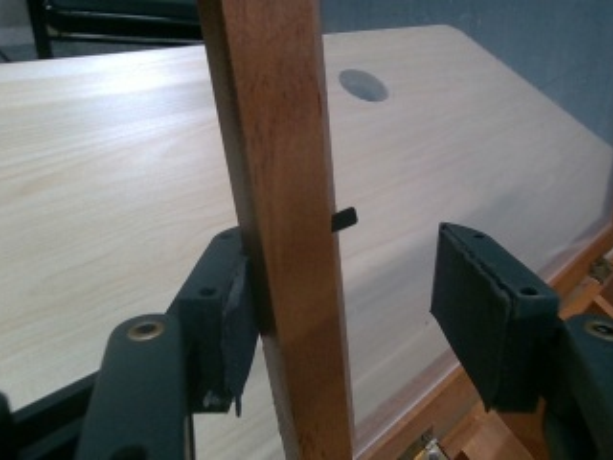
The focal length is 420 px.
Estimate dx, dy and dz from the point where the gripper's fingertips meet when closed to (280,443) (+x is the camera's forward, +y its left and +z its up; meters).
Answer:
(0.070, 0.021, -0.087)

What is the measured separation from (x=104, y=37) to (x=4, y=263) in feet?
2.501

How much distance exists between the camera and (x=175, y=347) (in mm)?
60

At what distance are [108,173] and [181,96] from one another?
0.092m

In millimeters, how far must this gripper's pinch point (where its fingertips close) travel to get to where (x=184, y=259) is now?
136

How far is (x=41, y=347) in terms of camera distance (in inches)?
7.07

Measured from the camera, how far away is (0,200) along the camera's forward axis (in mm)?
216

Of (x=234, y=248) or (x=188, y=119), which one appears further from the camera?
(x=188, y=119)

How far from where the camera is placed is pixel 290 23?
0.065 m

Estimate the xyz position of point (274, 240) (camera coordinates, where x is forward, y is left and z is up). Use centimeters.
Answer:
(7.5, 0.6, -0.2)

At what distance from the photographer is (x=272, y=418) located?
0.619 ft

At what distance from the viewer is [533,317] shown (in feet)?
0.224

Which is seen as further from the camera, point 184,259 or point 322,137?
point 184,259

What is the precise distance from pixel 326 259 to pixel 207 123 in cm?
24.2

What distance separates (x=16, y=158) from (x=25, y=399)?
0.139 metres

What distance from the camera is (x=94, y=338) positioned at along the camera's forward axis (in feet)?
0.617

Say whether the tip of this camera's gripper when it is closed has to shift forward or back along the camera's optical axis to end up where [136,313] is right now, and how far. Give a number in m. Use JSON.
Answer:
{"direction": "forward", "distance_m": 0.087}

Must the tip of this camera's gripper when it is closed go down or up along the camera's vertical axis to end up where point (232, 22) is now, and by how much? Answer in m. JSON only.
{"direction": "up", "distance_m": 0.039}

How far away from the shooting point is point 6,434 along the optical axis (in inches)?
2.09

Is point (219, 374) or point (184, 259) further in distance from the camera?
point (184, 259)

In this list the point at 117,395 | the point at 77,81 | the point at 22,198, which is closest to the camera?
the point at 117,395

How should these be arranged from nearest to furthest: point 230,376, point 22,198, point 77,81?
point 230,376 < point 22,198 < point 77,81

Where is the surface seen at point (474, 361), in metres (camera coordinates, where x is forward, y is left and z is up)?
(0.079, -0.032, -0.025)

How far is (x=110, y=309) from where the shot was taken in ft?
0.650

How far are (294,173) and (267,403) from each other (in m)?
0.150

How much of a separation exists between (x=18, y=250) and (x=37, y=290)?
0.085ft

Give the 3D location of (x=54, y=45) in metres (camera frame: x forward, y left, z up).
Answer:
(0.911, 0.556, 0.408)
